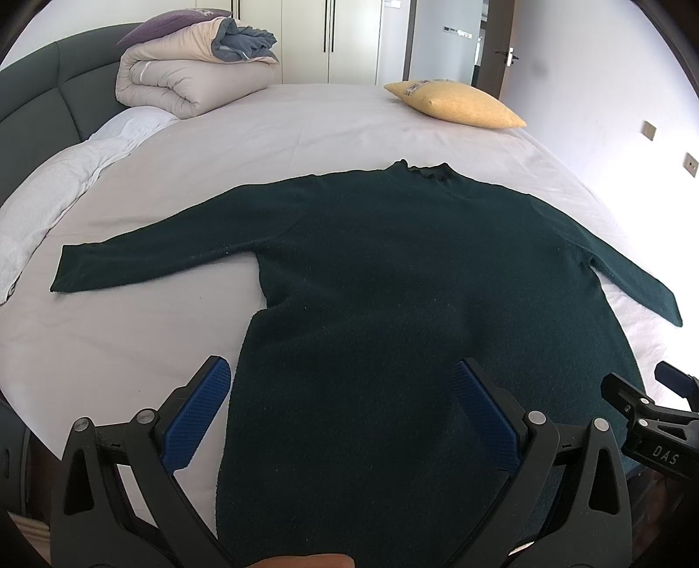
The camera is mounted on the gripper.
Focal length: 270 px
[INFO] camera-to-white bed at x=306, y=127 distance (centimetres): 72.8
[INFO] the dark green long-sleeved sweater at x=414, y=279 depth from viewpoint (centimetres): 31.8
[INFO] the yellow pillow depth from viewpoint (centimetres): 73.2
